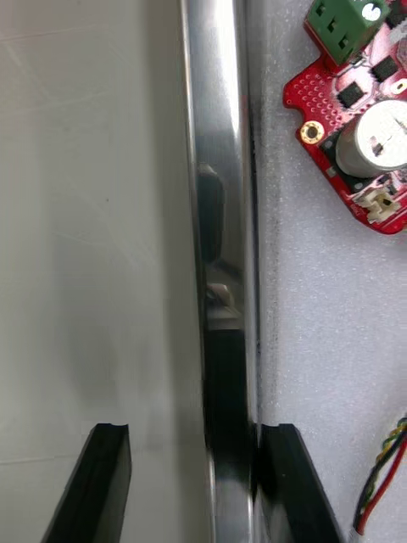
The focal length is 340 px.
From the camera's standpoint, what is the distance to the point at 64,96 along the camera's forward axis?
94 millimetres

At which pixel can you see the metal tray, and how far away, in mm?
[220,212], 78 mm

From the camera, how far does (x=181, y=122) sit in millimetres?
97

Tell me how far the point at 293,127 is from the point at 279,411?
9.1cm

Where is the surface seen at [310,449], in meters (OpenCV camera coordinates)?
(0.041, 0.063, 0.118)

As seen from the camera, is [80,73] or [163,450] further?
[163,450]

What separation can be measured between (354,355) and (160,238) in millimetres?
75

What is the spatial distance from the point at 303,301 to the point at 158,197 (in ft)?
0.18

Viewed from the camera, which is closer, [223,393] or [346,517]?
[223,393]

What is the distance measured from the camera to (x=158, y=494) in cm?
12.4

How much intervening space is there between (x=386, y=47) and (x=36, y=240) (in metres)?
0.11

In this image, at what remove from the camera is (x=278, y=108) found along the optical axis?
93 millimetres

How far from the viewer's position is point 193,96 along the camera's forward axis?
0.241 ft

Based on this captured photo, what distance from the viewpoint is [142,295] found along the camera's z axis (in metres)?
0.11

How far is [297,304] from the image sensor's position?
10.6 centimetres

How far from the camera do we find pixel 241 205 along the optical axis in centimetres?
7.7

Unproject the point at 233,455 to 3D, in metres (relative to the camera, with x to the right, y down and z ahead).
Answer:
(0.010, 0.049, 0.088)

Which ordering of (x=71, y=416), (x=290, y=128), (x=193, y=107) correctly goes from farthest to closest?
1. (x=71, y=416)
2. (x=290, y=128)
3. (x=193, y=107)
